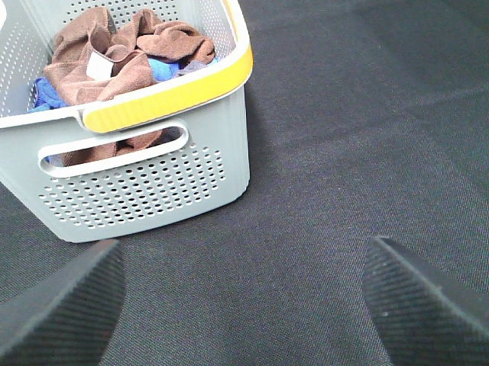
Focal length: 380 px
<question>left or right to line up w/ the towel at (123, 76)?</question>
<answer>left</answer>
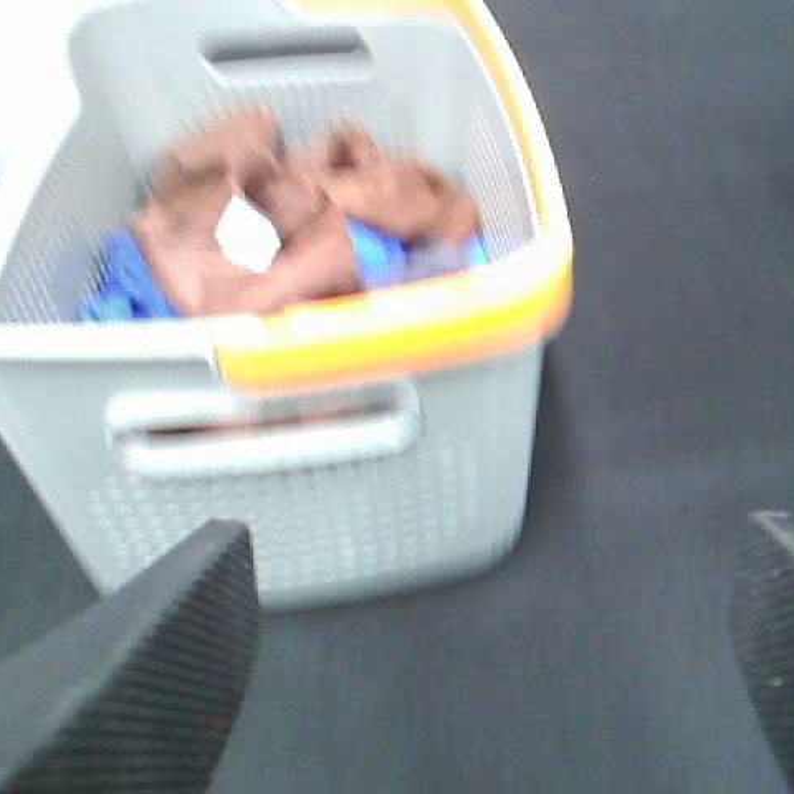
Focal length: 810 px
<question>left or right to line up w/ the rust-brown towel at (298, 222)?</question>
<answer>left</answer>
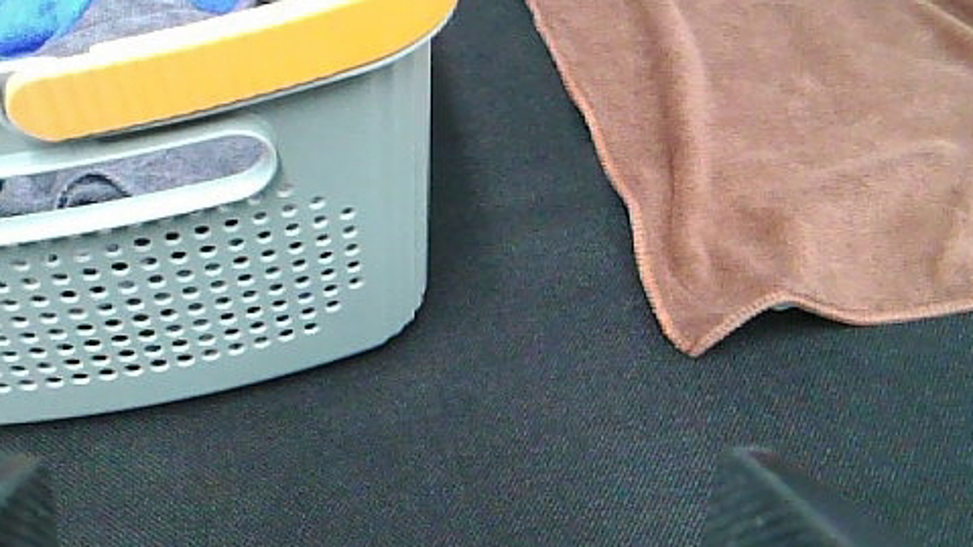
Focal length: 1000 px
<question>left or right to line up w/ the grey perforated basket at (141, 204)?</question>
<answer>left</answer>
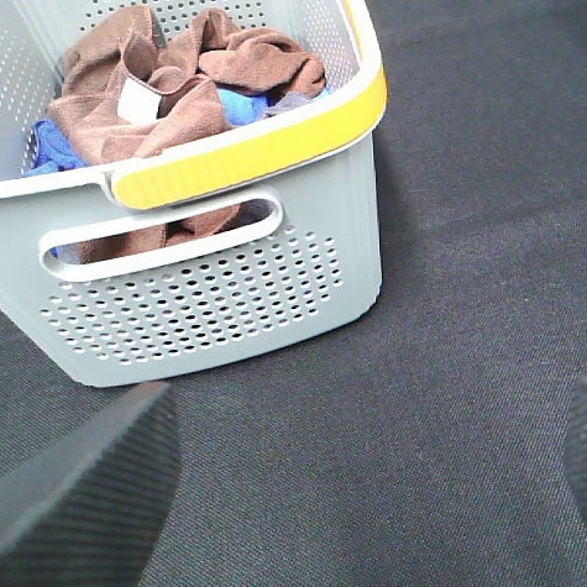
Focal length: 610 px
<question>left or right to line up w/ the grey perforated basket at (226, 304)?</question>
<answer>left</answer>
